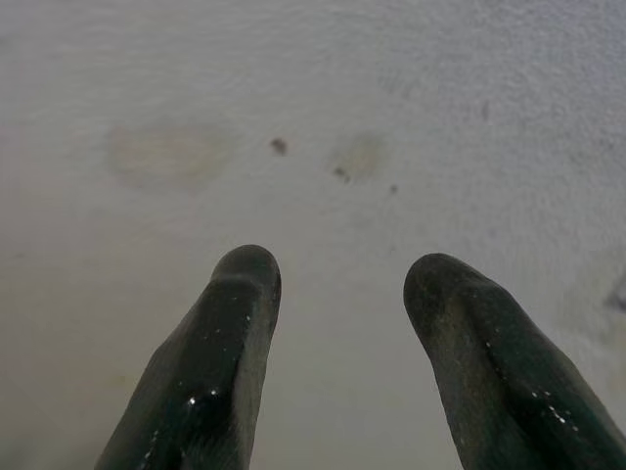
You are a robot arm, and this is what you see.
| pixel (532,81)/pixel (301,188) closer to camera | pixel (532,81) |
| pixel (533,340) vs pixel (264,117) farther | pixel (264,117) |
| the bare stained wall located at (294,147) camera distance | 225 millimeters |
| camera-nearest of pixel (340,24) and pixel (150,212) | pixel (340,24) |
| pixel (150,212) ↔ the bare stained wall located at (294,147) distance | 107 millimeters |
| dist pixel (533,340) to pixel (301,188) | 181 millimeters |
